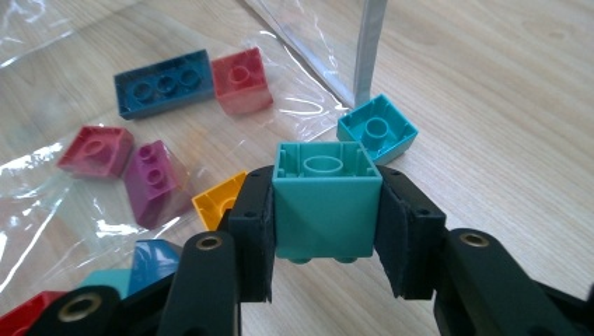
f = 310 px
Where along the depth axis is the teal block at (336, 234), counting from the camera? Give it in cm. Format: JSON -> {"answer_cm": 9.4}
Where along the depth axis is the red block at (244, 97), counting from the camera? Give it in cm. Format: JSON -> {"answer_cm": 18.5}
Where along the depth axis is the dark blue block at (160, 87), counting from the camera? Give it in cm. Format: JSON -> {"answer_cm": 20.0}
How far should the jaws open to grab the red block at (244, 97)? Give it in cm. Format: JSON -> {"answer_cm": 3.2}
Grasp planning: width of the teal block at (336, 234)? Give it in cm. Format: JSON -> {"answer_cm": 3.0}
